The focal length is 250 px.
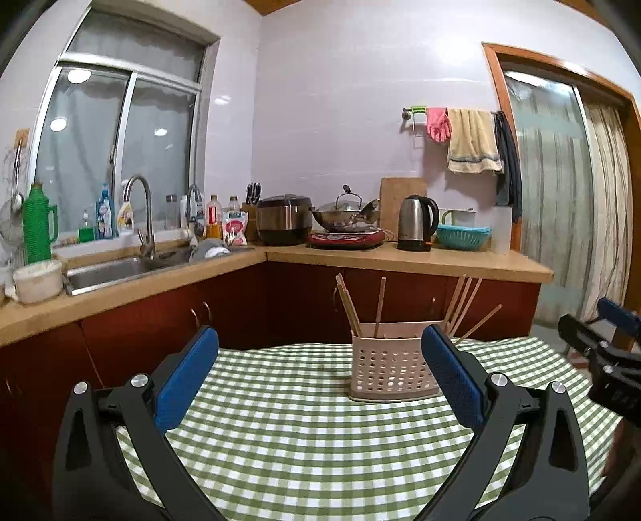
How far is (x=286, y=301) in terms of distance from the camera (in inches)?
41.44

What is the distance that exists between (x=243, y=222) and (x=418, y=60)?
1465 mm

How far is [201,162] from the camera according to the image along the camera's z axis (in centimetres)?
134.3

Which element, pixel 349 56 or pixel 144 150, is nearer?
pixel 144 150

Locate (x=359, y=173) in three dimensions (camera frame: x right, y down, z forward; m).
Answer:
(0.224, -0.504, 1.386)

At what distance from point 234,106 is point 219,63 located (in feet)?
1.245

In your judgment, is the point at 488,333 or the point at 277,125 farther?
the point at 277,125

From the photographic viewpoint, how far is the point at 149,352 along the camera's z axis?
543 millimetres

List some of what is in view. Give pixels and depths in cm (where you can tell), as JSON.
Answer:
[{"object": "sink", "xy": [120, 273]}, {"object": "teal basket", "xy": [461, 237], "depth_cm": 95.7}, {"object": "green checked cloth", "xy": [305, 437], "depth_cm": 32.8}, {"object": "kitchen counter", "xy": [401, 261], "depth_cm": 80.1}, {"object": "beige perforated utensil basket", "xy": [391, 371], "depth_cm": 39.8}]

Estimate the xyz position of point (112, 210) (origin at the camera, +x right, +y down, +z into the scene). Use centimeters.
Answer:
(-100.8, -23.3, 86.0)

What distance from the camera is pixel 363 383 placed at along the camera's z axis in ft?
1.348

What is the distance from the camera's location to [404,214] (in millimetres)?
997

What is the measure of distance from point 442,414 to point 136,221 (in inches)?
56.61

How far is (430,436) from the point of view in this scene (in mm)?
302

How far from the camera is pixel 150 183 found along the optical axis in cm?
118.2

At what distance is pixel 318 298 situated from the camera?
0.978 m

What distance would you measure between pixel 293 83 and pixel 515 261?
1748 mm

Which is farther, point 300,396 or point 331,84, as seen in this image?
point 331,84
